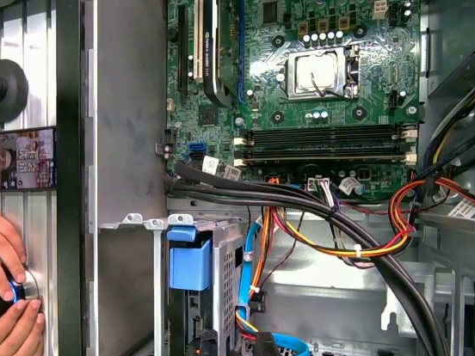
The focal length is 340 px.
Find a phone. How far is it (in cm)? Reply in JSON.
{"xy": [8, 159], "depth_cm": 44.7}
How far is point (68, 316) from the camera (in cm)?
22.2
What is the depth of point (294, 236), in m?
0.267
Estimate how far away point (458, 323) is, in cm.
21.0
